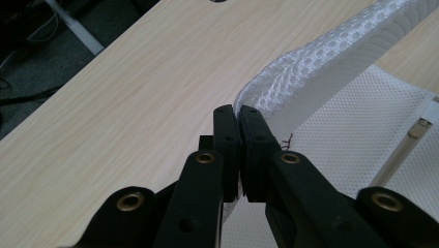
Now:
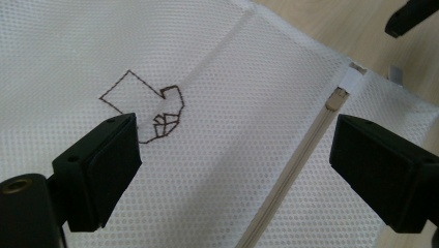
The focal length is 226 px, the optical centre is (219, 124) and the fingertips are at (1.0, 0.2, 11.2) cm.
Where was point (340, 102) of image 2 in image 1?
[423, 130]
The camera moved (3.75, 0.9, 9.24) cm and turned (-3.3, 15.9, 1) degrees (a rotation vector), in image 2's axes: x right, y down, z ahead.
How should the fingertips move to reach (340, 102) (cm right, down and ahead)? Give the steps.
In image 1: (423, 130)
Lens distortion: small, but the shift is too small to rely on once the turn is undone
Depth ~ 20.2 cm
Right of the camera = (x - centre x) * depth / focal length = (340 - 219) * 20.2 / 226 = 10.8 cm
Down from the camera = (y - centre y) * depth / focal length = (102 - 124) * 20.2 / 226 = -2.0 cm
From the fingertips = (right, down, depth) - fingertips = (10.8, -2.0, 20.2) - (1.0, 0.2, 11.2) = (9.8, -2.2, 9.0) cm
Between the fingers? no
